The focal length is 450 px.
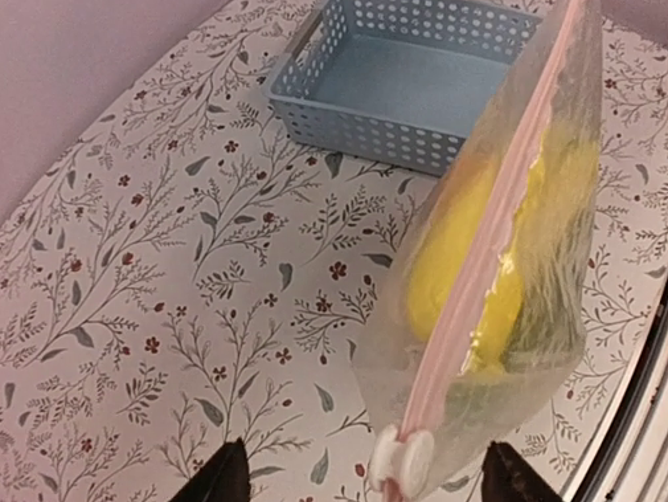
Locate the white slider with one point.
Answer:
(404,462)

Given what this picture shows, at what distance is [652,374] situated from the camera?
12.98 inches

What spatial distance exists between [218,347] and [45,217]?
1.031 ft

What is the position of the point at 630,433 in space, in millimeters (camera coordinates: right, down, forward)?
(256, 164, 314)

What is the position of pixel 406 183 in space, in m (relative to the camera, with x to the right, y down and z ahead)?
(0.073, -0.068, 0.447)

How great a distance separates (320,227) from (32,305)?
35.9 centimetres

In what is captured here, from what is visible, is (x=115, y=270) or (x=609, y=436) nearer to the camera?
(x=609, y=436)

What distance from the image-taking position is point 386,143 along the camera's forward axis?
1.385 feet

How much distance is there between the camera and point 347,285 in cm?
41.2

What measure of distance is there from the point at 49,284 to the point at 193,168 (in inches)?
8.81

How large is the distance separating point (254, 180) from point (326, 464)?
0.292m

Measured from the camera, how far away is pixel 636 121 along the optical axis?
0.442 meters

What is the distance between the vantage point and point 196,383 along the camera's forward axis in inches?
15.48

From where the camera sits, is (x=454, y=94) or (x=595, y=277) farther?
(x=454, y=94)

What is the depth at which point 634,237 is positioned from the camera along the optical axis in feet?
1.265

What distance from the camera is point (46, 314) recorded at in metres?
0.447

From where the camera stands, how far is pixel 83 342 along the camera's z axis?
1.400ft

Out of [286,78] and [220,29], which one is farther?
[220,29]
